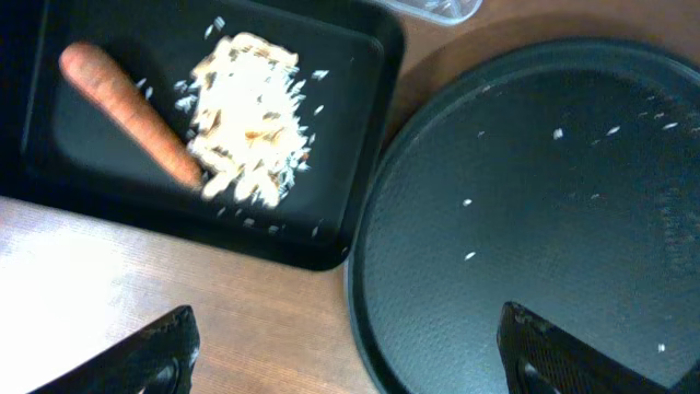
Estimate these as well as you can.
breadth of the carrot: 2.5 centimetres.
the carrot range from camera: 23.4 centimetres.
